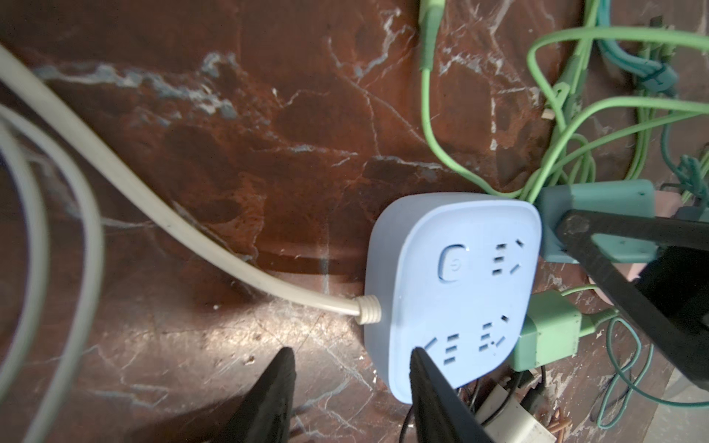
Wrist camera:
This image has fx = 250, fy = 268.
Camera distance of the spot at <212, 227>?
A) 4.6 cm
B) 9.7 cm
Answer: B) 9.7 cm
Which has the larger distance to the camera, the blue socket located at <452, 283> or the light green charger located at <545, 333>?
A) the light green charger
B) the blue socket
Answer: A) the light green charger
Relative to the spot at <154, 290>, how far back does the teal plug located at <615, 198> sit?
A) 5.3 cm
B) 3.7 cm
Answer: B) 3.7 cm
